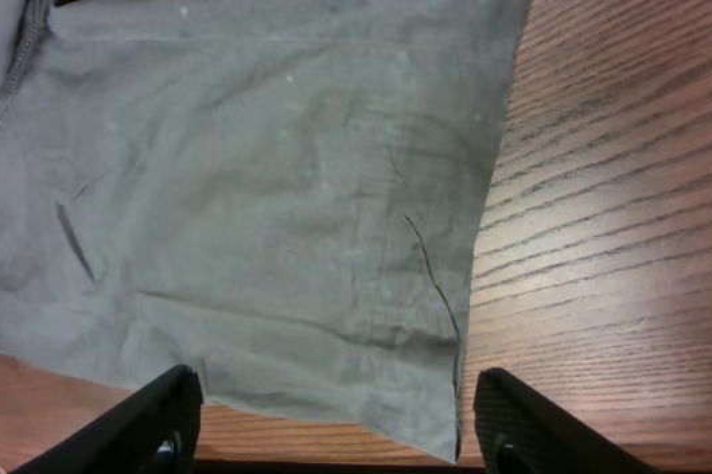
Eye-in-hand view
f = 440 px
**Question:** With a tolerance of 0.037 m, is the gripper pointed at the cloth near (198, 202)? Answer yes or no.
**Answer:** No.

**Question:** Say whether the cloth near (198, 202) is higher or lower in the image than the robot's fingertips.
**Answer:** Higher.

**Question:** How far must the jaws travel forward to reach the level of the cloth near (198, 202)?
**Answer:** About 0.162 m.

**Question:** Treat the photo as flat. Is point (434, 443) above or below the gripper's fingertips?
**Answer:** Below.

